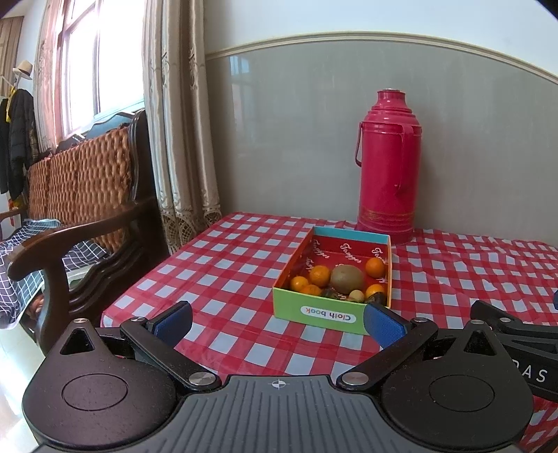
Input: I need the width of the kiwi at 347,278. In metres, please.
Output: 0.057 m
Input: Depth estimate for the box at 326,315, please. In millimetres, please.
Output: 343 mm
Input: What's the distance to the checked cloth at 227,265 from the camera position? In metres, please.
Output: 0.526 m
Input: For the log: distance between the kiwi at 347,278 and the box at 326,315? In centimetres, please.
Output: 9.1 cm
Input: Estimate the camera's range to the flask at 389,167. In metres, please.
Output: 0.508 m
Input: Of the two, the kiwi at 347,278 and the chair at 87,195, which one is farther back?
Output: the chair
